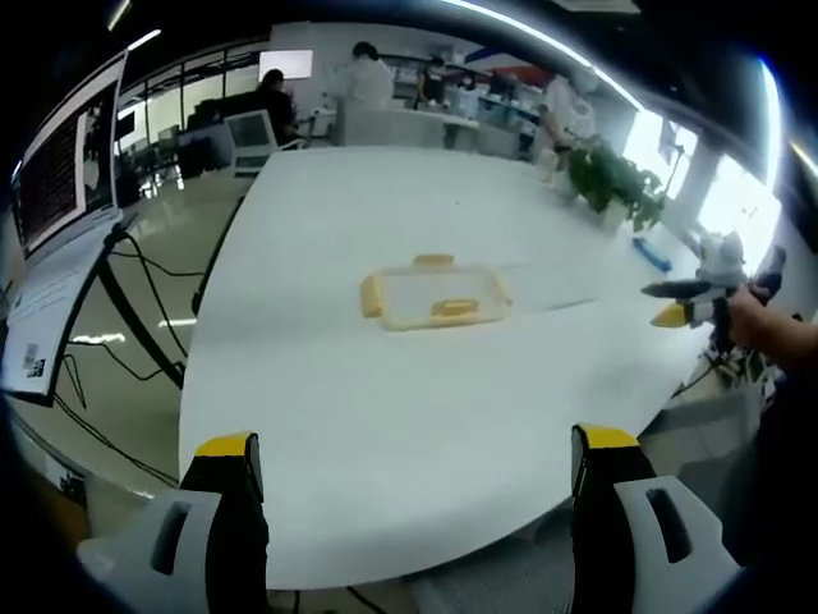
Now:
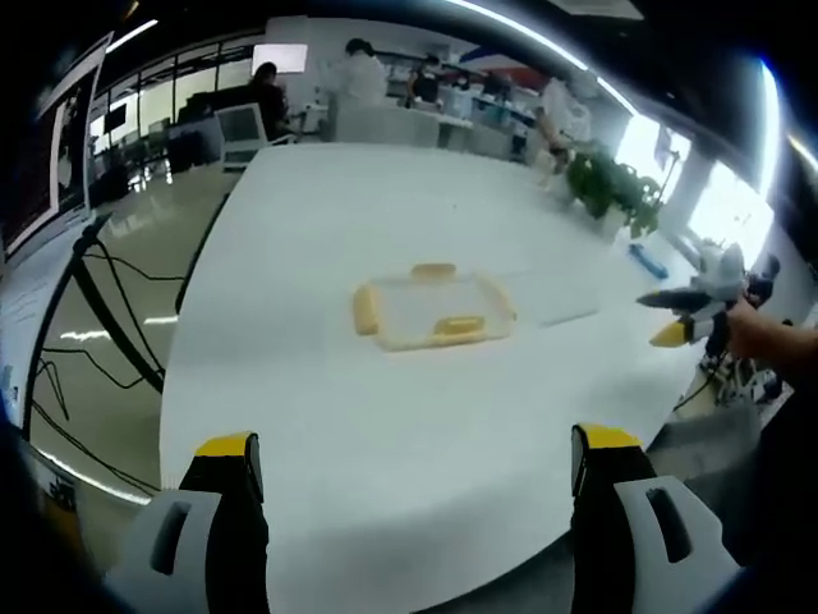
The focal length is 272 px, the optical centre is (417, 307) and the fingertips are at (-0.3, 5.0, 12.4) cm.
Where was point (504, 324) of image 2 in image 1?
[498, 308]
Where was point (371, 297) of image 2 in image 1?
[375, 284]
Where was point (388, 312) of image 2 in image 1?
[391, 298]
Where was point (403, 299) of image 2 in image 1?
[405, 286]
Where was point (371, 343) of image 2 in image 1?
[375, 324]
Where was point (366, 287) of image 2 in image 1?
[371, 276]
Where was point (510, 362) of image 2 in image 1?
[505, 343]
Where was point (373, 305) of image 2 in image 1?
[378, 291]
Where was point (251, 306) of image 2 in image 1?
[266, 296]
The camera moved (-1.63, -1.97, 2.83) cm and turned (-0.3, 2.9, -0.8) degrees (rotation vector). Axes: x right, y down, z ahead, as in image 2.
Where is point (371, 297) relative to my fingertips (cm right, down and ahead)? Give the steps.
In image 1: (375, 284)
Lens distortion: small
With the camera's turn undone = (375, 284) rotated by (0.3, -2.9, 0.8) degrees = (361, 282)
Disparity in y = 282 - 297 = -15 px
Pixels from centre = 282 - 307 = -25 px
Depth = (focal length · move down - pixels from centre · move ahead) / disparity = (272 · (-1.97) - (-25) · 2.83) / (-15) = (-535.84 - (-70.75)) / (-15) = -465.09 / (-15) = 31.0 cm
Right of the camera = (x - centre x) · depth / focal length = (371 - 417) · 31.0 / 272 = -5.2 cm
Down from the camera = (y - centre y) · depth / focal length = (297 - 307) · 31.0 / 272 = -1.1 cm
Offset = (right, down, depth) - fingertips = (-5.2, -1.1, 31.0) - (-0.3, 5.0, 12.4) = (-4.9, -6.1, 18.6) cm
If I closed now, would that point be between the fingertips? no
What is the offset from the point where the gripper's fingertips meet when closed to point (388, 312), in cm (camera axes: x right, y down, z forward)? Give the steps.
In image 1: (391, 298)
Lens distortion: small
With the camera's turn undone = (391, 298) rotated by (0.3, -2.9, 0.8) degrees = (377, 296)
Disparity in y = 296 - 312 = -16 px
Pixels from centre = 296 - 307 = -11 px
Depth = (focal length · move down - pixels from centre · move ahead) / disparity = (272 · (-1.97) - (-11) · 2.83) / (-16) = (-535.84 - (-31.13)) / (-16) = -504.71 / (-16) = 31.5 cm
Right of the camera = (x - centre x) · depth / focal length = (388 - 417) · 31.5 / 272 = -3.4 cm
Down from the camera = (y - centre y) · depth / focal length = (312 - 307) · 31.5 / 272 = 0.6 cm
Offset = (right, down, depth) - fingertips = (-3.4, 0.6, 31.5) - (-0.3, 5.0, 12.4) = (-3.1, -4.4, 19.1) cm
If I closed now, would that point be between the fingertips? no
